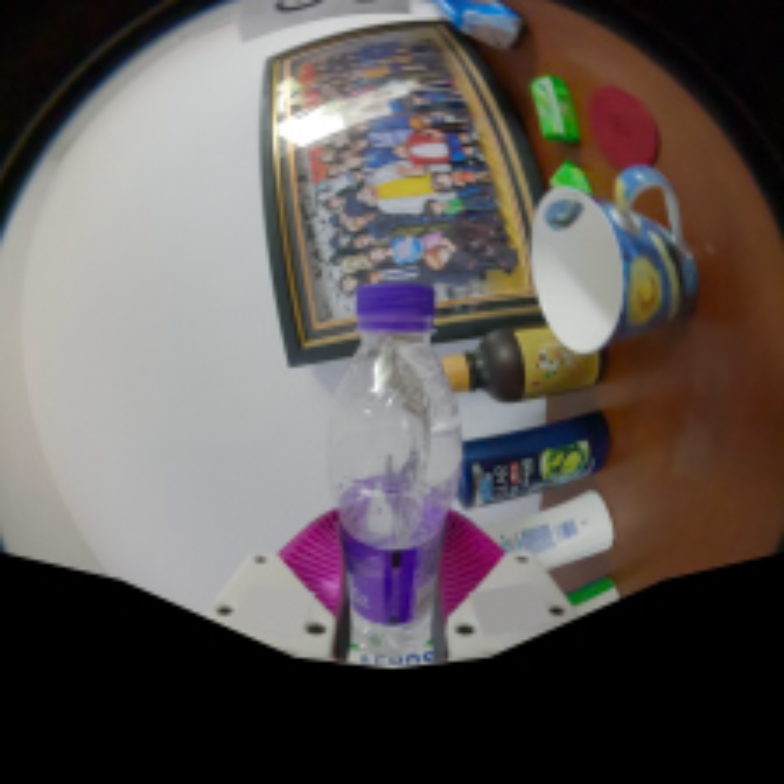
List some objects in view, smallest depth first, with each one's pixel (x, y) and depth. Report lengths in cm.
- blue mug: [607, 274], 10.8 cm
- green packet: [568, 176], 19.3 cm
- green packet: [603, 586], 22.4 cm
- brown bottle: [509, 365], 25.4 cm
- white tube: [575, 530], 25.6 cm
- dark blue bottle: [495, 470], 26.4 cm

